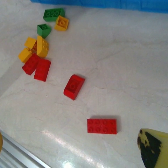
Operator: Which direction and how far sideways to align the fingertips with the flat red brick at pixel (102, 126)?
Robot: Should be 7.5 cm to the right.
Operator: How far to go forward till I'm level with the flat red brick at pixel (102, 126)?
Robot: 16.4 cm or so.
